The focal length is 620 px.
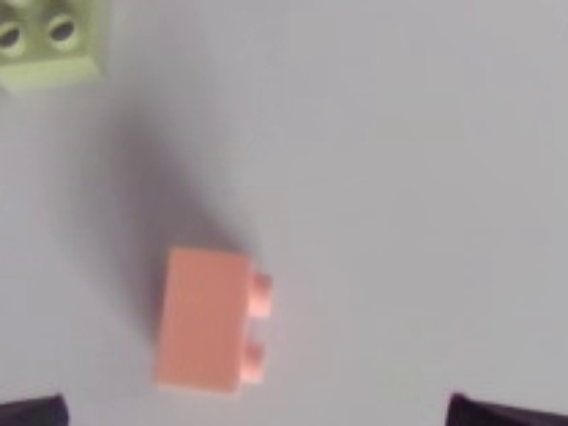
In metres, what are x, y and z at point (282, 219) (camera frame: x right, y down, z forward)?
(0.000, 0.002, 0.170)

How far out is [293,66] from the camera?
179 millimetres

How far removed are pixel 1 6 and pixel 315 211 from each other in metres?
0.109

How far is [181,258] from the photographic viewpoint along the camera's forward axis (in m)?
0.136

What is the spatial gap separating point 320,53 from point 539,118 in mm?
70

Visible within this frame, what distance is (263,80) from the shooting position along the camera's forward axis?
0.583 ft

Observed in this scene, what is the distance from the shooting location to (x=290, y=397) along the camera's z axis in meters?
0.160

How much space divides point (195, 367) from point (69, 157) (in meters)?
0.077

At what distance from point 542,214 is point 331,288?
6.7 centimetres

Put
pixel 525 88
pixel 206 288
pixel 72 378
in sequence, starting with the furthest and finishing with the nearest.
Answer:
pixel 525 88 > pixel 72 378 > pixel 206 288

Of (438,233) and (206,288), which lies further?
(438,233)

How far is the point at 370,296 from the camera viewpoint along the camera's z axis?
0.166 metres

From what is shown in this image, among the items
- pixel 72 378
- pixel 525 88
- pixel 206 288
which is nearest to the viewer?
pixel 206 288

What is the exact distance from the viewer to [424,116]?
17.7 cm

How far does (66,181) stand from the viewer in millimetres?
170

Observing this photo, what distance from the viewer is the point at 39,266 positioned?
16.5 cm

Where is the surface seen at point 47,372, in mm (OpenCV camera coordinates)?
(-65, 44, 160)

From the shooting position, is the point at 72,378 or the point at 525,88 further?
the point at 525,88

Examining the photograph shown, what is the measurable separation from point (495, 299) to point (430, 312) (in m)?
0.020

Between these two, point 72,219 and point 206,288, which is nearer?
point 206,288

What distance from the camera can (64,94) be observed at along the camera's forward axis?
0.576 feet

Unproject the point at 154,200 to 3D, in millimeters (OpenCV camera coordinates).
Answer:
(-36, -4, 170)

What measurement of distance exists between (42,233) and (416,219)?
0.106 m
